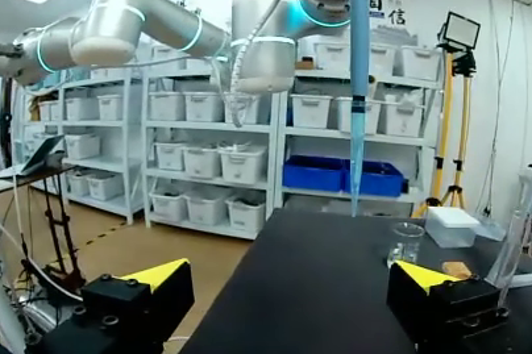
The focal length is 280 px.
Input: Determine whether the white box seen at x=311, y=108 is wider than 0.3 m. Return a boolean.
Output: false
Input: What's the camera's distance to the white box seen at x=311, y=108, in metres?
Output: roughly 1.93 m
